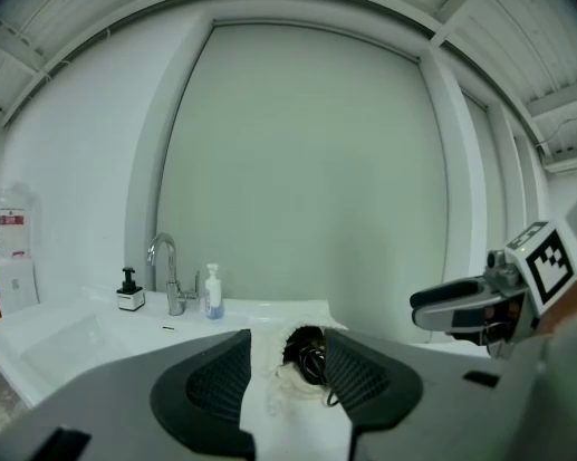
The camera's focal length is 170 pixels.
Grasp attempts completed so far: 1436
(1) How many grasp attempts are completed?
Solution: 1436 grasp attempts
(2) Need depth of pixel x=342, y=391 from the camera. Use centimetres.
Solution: 6.3
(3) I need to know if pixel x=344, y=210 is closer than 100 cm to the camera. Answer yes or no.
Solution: yes
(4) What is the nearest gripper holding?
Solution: It doesn't appear to be holding anything, as its jaws are open.
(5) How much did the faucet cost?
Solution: I can't tell the faucet's price from the photo.
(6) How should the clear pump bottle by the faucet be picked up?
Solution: Grip its body gently, keeping it upright.
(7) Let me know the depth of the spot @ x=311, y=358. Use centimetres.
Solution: 26.0
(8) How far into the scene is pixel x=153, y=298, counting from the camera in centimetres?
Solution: 49.5
